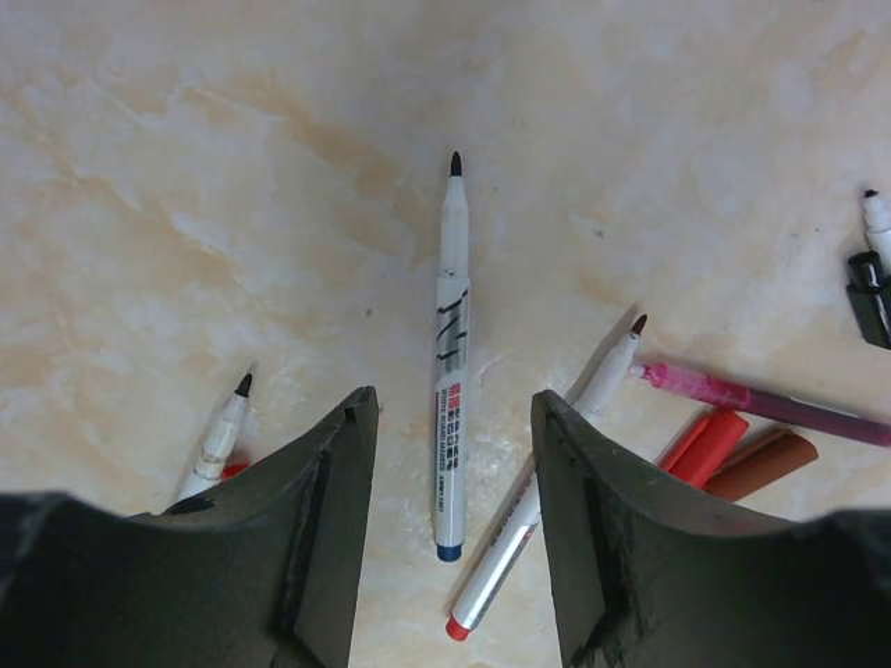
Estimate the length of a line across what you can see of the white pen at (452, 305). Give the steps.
Real span ≈ 13.5 cm
Opposite edges: (449, 561), (454, 153)
Span in pixels = sqrt((454 - 449)^2 + (561 - 153)^2) = 408 px
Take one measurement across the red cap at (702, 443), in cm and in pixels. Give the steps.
Real span ≈ 1.5 cm
Opposite edges: (689, 432), (723, 460)
Span in pixels = sqrt((723 - 689)^2 + (460 - 432)^2) = 44 px
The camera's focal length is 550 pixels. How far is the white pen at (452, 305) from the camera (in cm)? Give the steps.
Distance from the camera = focal length * real span / span in pixels = 550 * 13.5 / 408 = 18.2 cm
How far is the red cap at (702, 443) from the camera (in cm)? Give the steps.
Distance from the camera = focal length * real span / span in pixels = 550 * 1.5 / 44 = 18.8 cm
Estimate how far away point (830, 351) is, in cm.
19.3
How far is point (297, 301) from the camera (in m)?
0.167
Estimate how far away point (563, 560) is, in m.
0.109
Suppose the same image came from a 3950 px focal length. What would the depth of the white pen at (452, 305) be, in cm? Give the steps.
Distance from the camera = focal length * real span / span in pixels = 3950 * 13.5 / 408 = 130.7 cm
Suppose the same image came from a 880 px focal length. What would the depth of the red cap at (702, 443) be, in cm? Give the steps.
Distance from the camera = focal length * real span / span in pixels = 880 * 1.5 / 44 = 30.0 cm
